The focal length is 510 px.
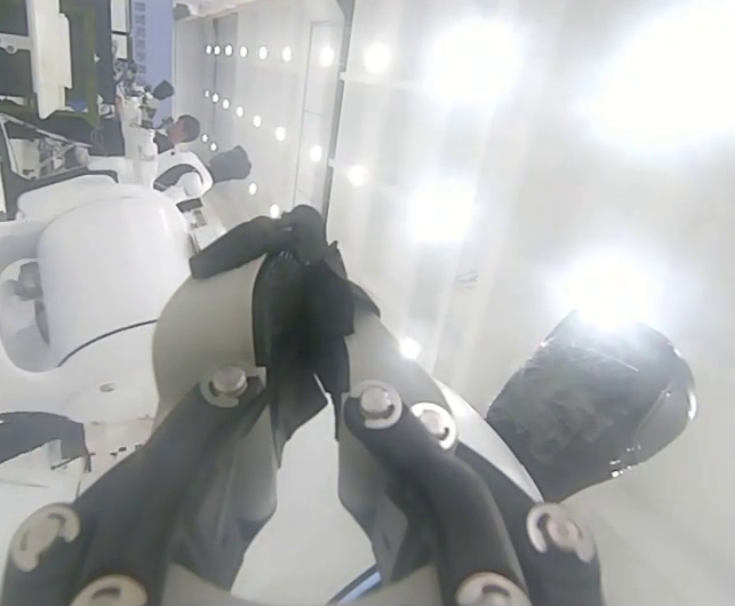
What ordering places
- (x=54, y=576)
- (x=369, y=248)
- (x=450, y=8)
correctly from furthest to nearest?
(x=369, y=248)
(x=450, y=8)
(x=54, y=576)

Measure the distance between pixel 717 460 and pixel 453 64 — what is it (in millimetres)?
2910

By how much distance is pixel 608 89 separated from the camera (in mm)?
2730

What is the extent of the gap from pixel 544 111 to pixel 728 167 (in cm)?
101.4

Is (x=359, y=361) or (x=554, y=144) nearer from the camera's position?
(x=359, y=361)

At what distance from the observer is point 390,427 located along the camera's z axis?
0.294 ft

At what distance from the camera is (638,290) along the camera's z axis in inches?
112.53

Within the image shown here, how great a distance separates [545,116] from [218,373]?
11.213ft

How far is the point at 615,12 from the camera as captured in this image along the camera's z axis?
2.724 m

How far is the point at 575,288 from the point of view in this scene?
10.310 feet

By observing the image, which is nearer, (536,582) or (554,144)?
(536,582)

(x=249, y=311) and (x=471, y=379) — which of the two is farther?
(x=471, y=379)

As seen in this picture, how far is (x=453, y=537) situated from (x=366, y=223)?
5.427 metres

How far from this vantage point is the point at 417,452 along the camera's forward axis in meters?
0.086

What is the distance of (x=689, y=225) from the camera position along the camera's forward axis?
8.890 ft

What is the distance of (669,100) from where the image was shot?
2396mm

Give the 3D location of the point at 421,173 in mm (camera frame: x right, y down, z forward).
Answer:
(417, -1122, 4330)

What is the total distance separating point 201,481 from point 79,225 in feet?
0.684

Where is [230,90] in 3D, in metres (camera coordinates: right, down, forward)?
(-2.016, -3.071, 6.959)

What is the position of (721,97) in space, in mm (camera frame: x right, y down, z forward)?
(1430, -858, 2222)

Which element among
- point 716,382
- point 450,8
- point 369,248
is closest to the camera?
point 716,382

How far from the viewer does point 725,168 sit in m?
2.540

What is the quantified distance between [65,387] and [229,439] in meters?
0.178
